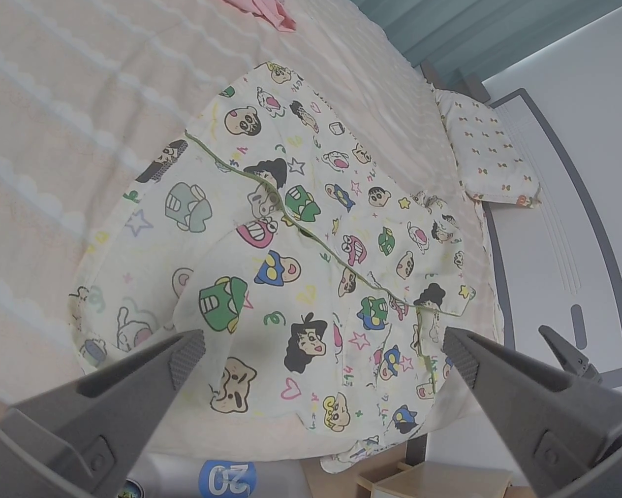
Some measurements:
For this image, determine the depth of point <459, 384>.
0.468 meters.
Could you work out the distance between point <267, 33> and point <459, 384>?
0.795 meters.
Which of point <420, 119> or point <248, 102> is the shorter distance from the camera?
Point <248, 102>.
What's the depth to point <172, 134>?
0.224 meters.
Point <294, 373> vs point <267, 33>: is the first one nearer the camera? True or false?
True.
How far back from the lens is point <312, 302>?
0.276 meters.
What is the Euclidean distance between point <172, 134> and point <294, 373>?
0.266 meters.
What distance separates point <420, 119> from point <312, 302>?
0.783 meters.
